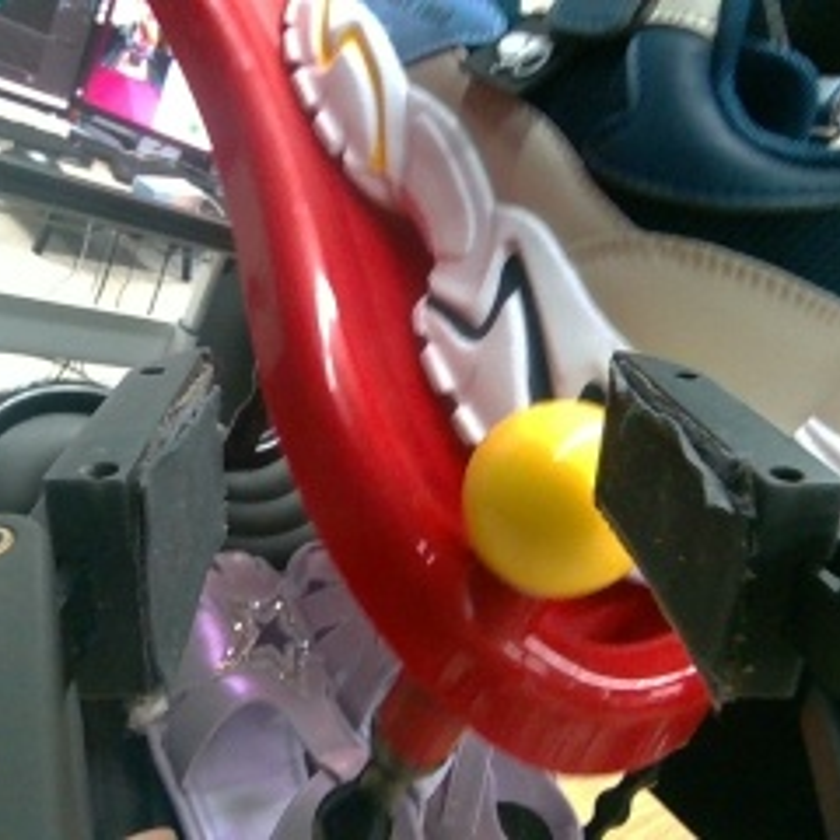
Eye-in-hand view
Before I go further, how long is the yellow ball at pixel (540, 502)? Answer in m. roughly 0.030 m
To pick up the yellow ball at pixel (540, 502), how wide is it across? Answer in m. roughly 0.021 m
Tell me how far into the scene the yellow ball at pixel (540, 502) sits, measured from the camera. Answer in m. roughly 0.117 m
